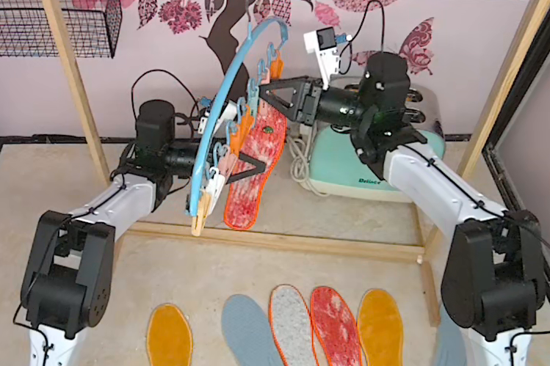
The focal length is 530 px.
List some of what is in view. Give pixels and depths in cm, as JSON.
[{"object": "grey blue insole", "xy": [244, 319], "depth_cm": 95.4}, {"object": "orange rimmed grey insole", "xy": [288, 311], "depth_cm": 95.6}]
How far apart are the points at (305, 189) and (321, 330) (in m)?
0.31
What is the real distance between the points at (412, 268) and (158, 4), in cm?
70.4
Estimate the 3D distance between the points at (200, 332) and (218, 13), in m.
0.61
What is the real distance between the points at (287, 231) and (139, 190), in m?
0.41
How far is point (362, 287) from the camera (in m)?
0.99
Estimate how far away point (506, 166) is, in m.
1.24
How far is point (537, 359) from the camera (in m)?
0.91
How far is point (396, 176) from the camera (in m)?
0.73
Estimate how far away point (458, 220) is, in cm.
60.9
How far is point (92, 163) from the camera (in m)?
0.90
